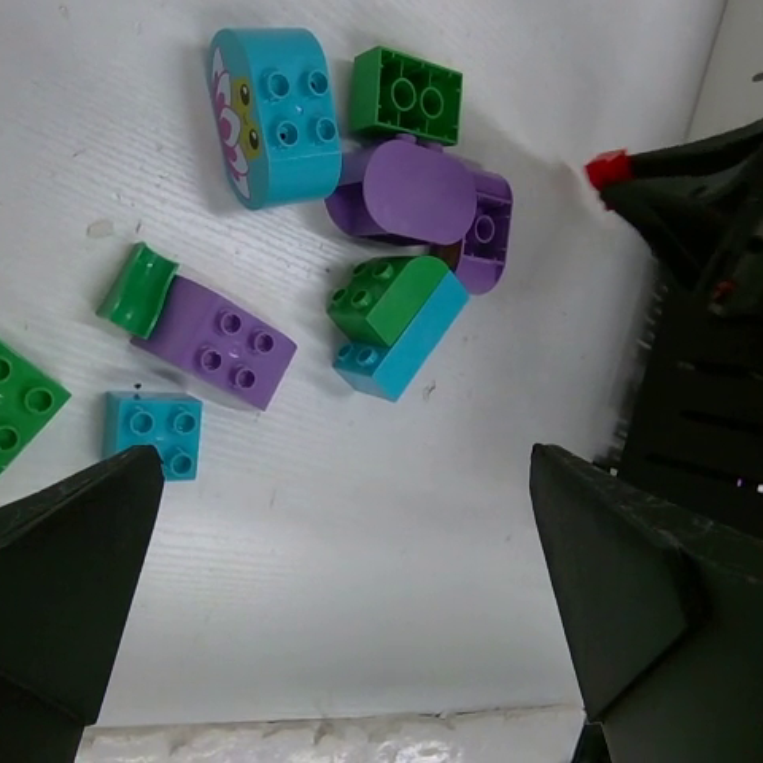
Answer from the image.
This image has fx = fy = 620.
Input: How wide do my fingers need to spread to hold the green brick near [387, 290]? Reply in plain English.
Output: In reality, the green brick near [387, 290] is 1.8 inches wide.
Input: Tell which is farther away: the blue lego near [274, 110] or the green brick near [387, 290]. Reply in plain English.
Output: Between the blue lego near [274, 110] and the green brick near [387, 290], the more distant from the lens is the green brick.
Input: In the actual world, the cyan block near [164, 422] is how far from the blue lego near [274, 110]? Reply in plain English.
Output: A straight line from the cyan block near [164, 422] to the blue lego near [274, 110] would be 4.7 inches long.
